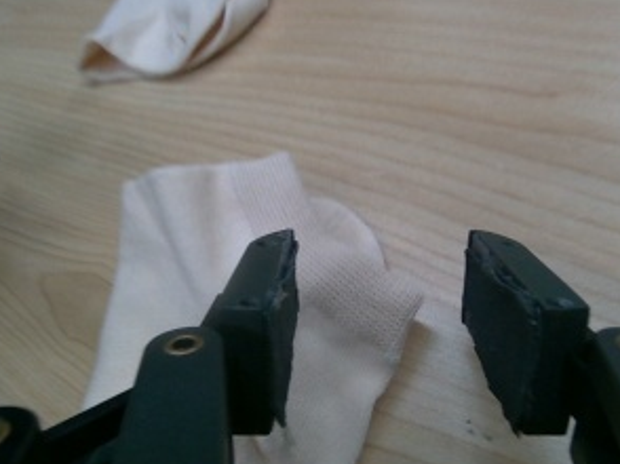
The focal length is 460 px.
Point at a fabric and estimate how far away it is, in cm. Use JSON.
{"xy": [163, 30], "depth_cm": 22.2}
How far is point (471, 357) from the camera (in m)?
0.12
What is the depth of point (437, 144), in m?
0.15
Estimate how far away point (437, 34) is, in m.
0.18
